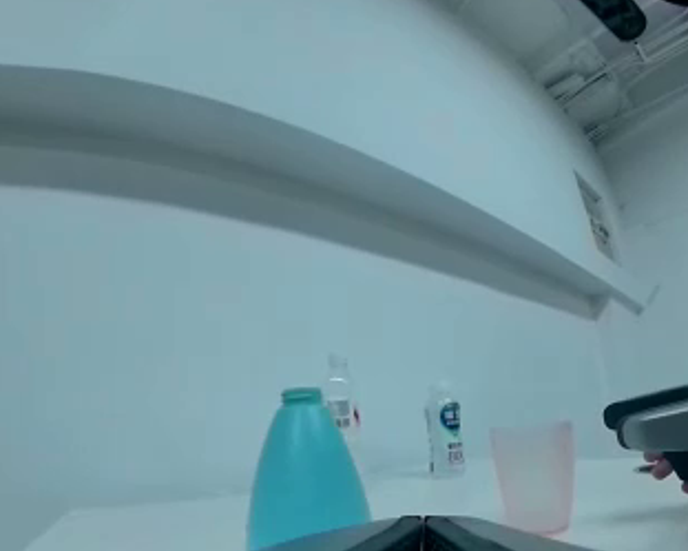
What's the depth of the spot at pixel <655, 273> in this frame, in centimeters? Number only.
173.0

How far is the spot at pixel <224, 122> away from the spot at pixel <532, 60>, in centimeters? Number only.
227.3

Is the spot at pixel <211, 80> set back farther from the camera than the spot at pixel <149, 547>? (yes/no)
Yes.

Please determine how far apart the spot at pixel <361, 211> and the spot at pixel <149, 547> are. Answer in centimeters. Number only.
88.7

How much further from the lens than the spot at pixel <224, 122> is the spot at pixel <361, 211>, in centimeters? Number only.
24.8

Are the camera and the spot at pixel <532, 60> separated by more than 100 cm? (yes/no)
Yes.

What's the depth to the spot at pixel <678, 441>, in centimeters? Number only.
12.3

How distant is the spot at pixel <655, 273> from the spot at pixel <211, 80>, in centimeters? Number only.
263.9

